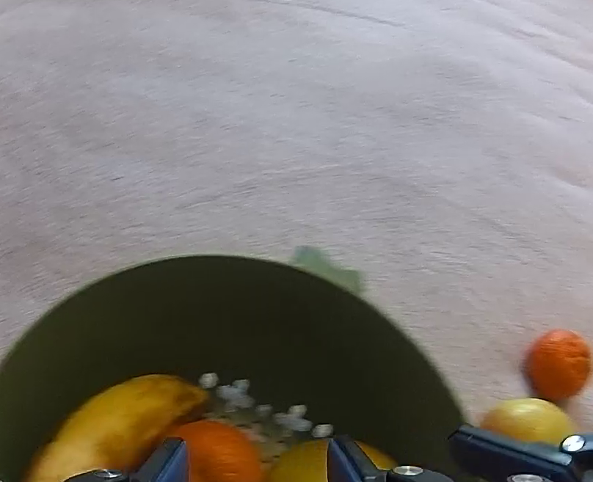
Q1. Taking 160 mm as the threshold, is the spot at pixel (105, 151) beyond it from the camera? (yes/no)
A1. yes

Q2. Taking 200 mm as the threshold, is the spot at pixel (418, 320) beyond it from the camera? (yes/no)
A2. yes

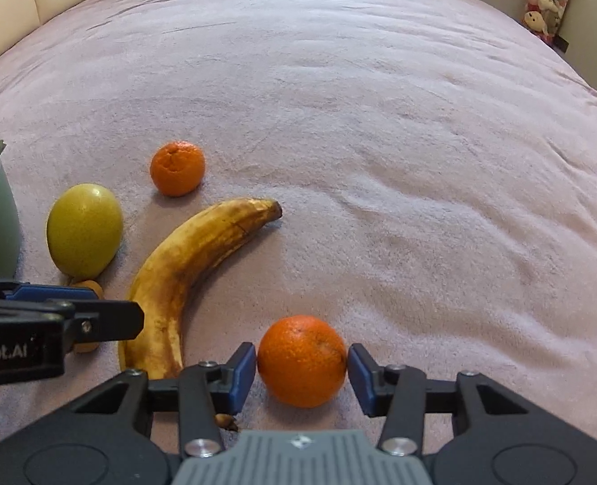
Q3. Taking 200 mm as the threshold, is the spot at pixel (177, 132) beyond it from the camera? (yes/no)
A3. yes

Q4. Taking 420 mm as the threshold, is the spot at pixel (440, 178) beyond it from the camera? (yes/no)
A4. no

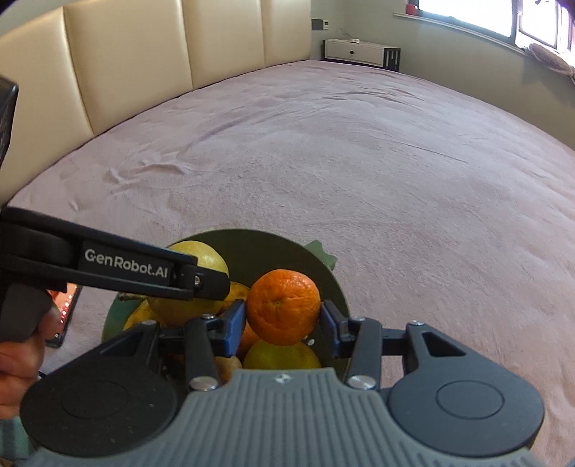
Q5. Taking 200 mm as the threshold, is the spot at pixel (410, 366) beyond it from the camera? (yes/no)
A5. no

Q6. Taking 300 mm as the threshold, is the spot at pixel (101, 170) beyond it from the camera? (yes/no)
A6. yes

